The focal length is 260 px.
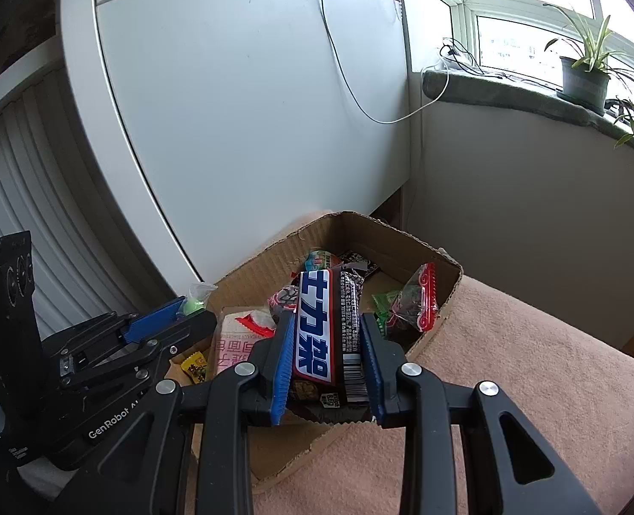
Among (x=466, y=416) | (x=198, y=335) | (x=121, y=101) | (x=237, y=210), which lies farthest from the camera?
(x=237, y=210)

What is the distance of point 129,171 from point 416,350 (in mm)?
309

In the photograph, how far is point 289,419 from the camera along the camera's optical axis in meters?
0.169

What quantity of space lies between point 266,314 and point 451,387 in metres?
0.170

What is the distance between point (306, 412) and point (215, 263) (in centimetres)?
29.1

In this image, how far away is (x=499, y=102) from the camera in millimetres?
402

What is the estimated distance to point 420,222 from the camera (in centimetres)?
78.6

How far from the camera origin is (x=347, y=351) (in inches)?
3.95

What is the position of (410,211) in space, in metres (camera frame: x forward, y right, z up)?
(0.789, 0.296, 0.147)

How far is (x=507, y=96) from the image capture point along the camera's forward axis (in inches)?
14.98

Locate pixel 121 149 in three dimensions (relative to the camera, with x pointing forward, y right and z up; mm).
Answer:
(190, -194, 105)

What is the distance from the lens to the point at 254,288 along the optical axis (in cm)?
27.3

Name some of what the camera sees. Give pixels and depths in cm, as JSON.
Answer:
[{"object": "red-edged dark packet", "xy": [414, 308], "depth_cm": 18.4}, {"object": "small yellow candy", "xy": [194, 367], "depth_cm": 22.7}]

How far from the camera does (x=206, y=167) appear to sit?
28.1cm

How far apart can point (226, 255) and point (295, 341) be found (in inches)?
10.95

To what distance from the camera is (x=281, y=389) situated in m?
0.076

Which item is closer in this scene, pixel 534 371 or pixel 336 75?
pixel 534 371

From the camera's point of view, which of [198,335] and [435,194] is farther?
[435,194]
